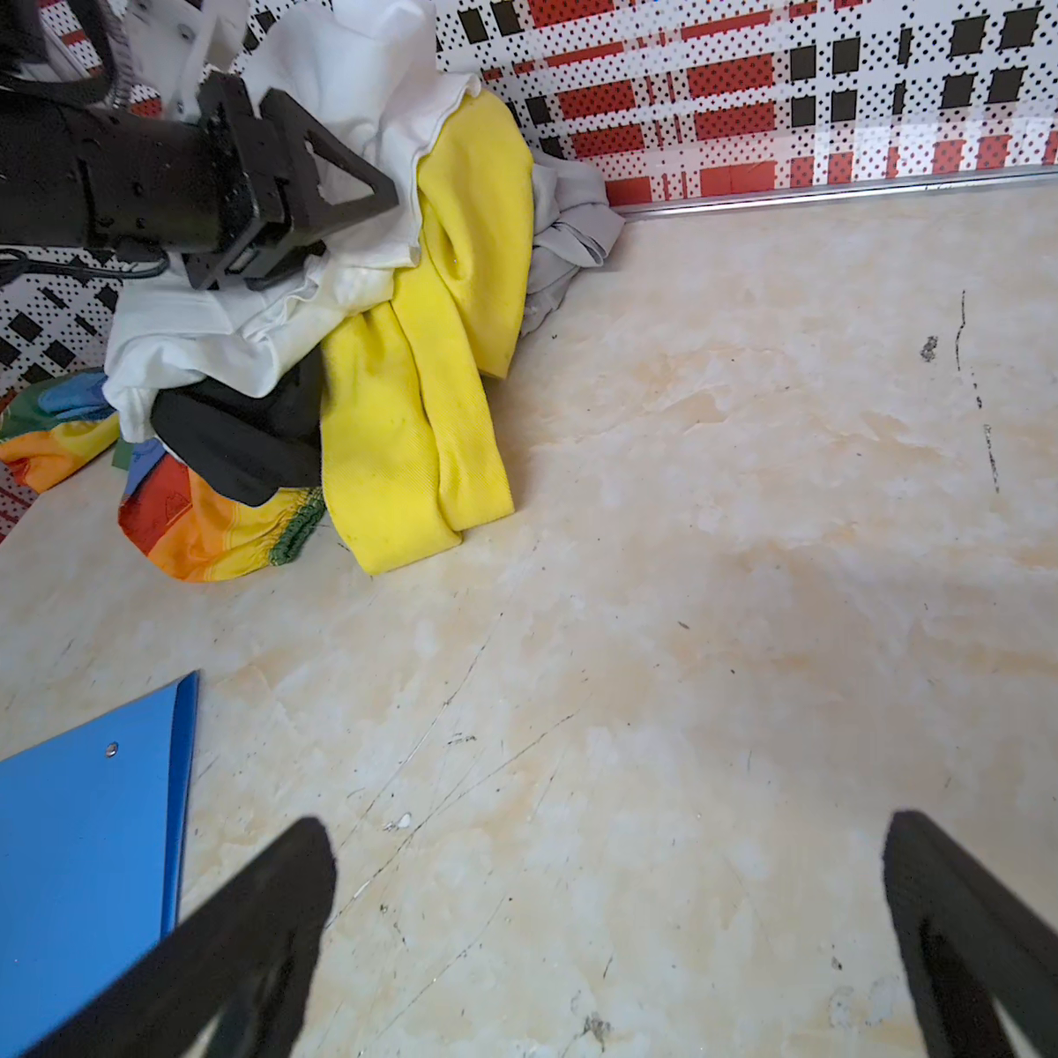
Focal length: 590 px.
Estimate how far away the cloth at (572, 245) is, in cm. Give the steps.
True span ~ 6.1 cm
Edge pixels: (535, 243), (611, 248)
Span in pixels = sqrt((611 - 535)**2 + (248 - 243)**2) = 76 px
Depth = focal length * true span / span in pixels = 590 * 6.1 / 76 = 47.4 cm
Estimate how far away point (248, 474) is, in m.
0.355
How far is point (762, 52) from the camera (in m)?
0.445
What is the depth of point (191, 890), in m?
0.310
